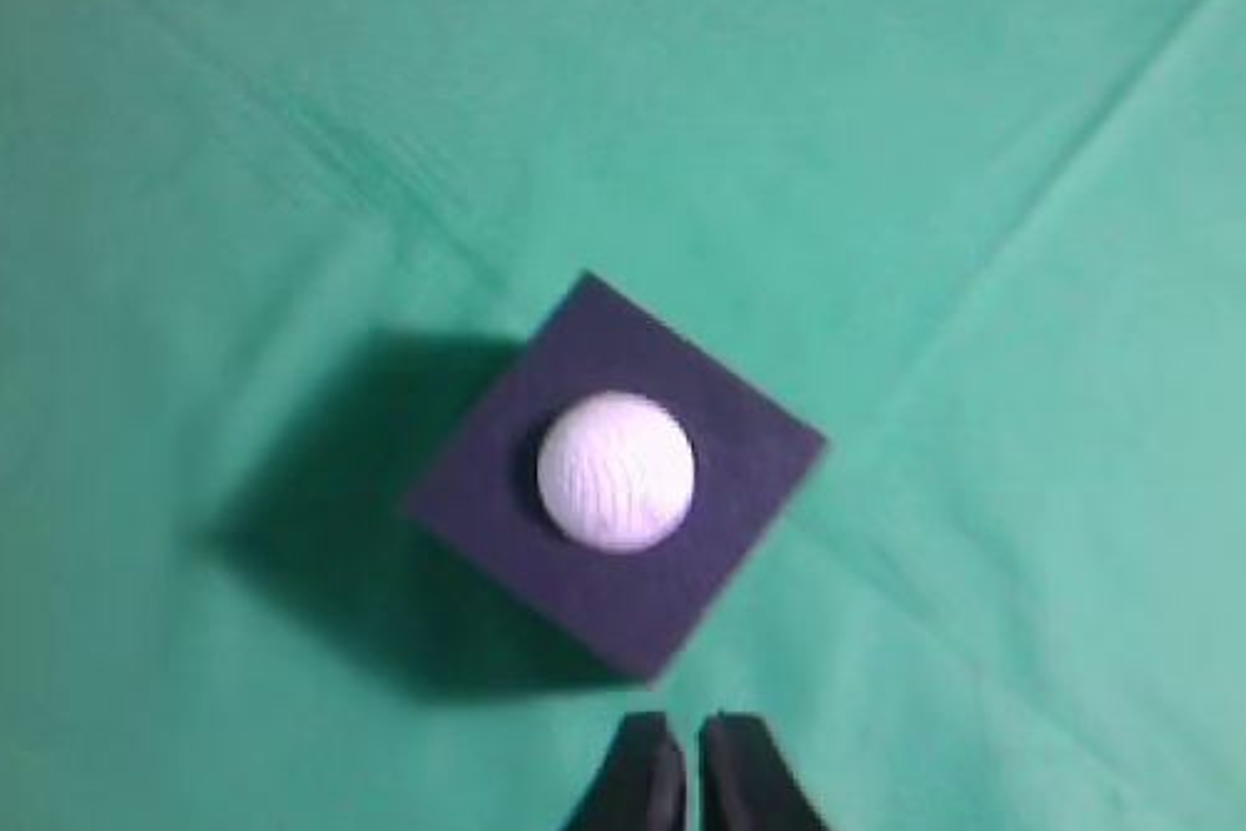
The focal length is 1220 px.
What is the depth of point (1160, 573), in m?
0.400
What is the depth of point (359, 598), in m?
0.393
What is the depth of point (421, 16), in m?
0.436
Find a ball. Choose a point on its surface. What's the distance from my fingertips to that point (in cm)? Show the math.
Where the fingertips would meet: at (680, 703), depth ≈ 12.1 cm
Ball: at (613, 468), depth ≈ 30.7 cm
Ahead = object depth − fingertip depth = 30.7 − 12.1 = 18.6 cm
Right of the fingertips ≈ -1.9 cm
Down from the fingertips ≈ -2.0 cm
Straight-line distance = √(ahead² + right² + down²) = √(18.6² + (-1.9)² + (-2.0)²) = 18.8 cm
